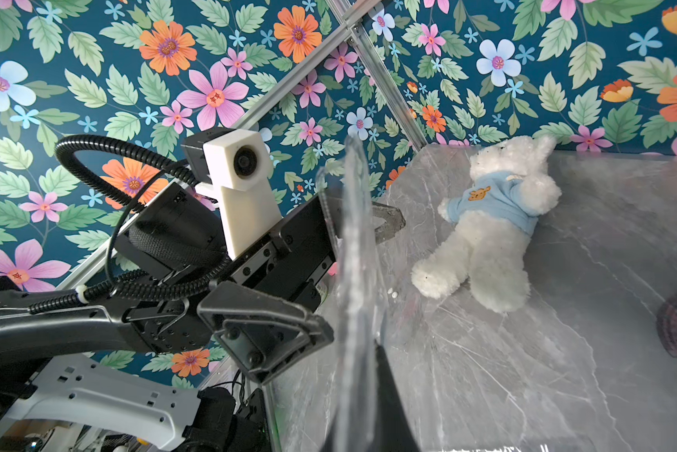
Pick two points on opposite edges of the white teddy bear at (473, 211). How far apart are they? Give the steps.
True span: about 16.8 cm
Edges: (441, 201), (532, 230)
Apparent span = sqrt((532 - 441)^2 + (230 - 201)^2) = 96 px
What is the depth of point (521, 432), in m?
0.293
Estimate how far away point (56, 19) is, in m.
0.478
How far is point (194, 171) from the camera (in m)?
0.177
